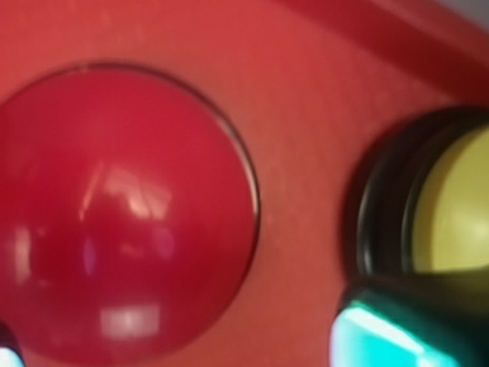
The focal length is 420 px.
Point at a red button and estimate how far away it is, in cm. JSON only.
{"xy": [105, 211], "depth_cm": 9.5}
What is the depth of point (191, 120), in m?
0.101
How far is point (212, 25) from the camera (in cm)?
13.3
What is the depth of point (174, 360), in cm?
13.3
